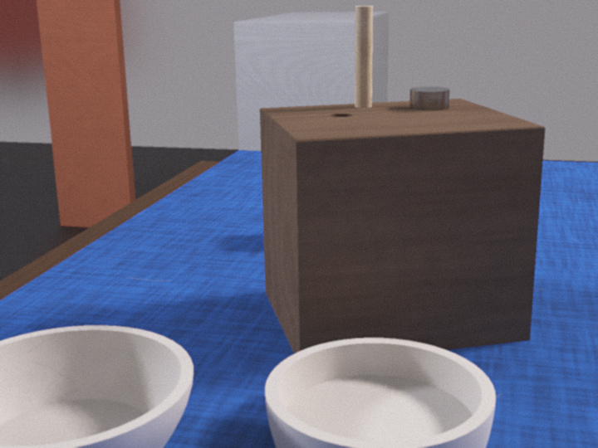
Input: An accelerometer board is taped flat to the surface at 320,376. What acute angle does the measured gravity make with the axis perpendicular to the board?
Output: 81 deg
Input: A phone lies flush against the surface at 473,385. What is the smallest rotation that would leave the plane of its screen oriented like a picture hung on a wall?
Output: 3 deg
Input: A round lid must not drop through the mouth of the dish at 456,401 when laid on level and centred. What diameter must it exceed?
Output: 2.3 inches
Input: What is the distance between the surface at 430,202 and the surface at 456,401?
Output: 2.6 inches
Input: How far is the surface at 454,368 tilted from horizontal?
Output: 87 deg
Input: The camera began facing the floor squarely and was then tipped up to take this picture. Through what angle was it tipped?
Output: 73 deg
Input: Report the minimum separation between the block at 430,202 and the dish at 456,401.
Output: 0.5 inches
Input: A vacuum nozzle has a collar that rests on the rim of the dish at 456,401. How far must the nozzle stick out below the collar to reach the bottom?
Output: 0.4 inches
